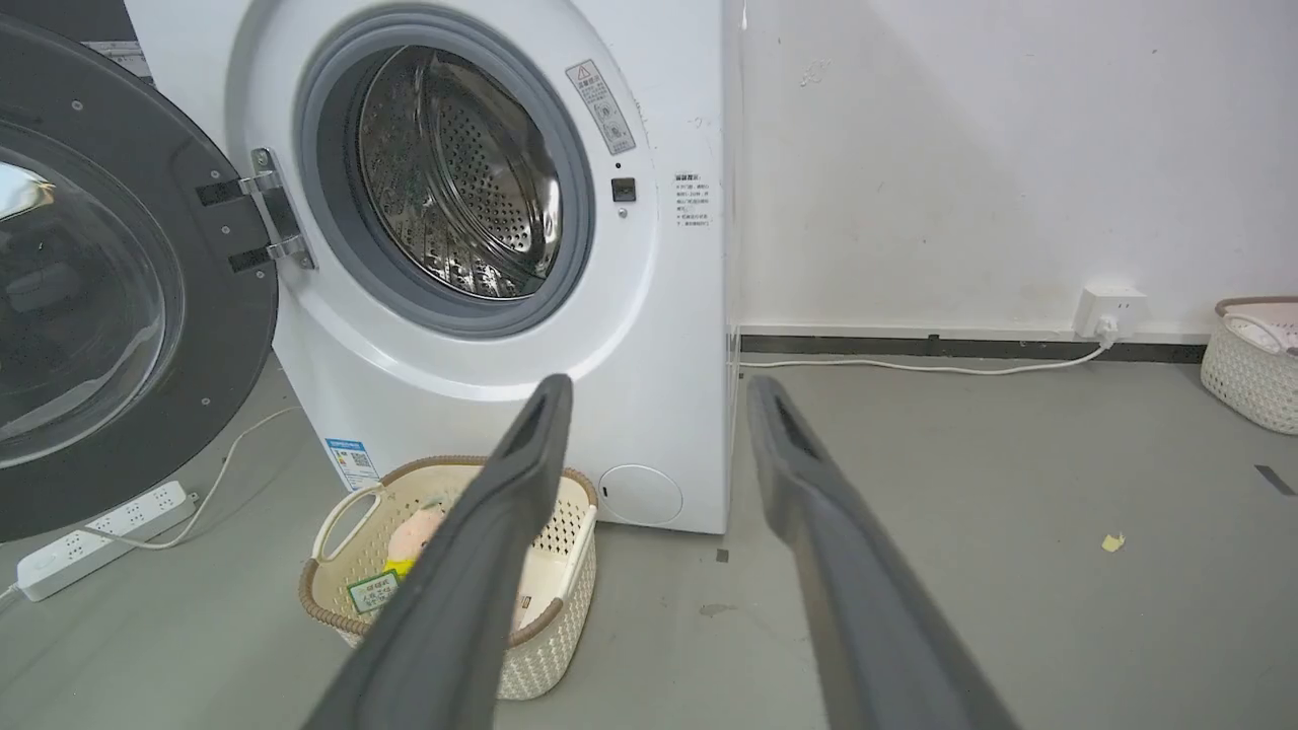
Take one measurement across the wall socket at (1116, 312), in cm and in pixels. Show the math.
Physical size ≈ 12.3 cm
Opposite edges: (1077, 311), (1148, 313)
Size in the image = √((1148 - 1077)² + (313 - 311)²) = 71 px
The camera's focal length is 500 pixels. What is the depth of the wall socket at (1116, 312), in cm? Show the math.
Distance = focal length · physical size / size in the image = 500 · 12.3 / 71 = 86.6 cm
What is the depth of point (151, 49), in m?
0.503
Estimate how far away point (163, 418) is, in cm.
52.2
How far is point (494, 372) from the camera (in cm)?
62.2
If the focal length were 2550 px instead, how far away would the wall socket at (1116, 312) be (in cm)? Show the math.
Distance = focal length · physical size / size in the image = 2550 · 12.3 / 71 = 441.8 cm
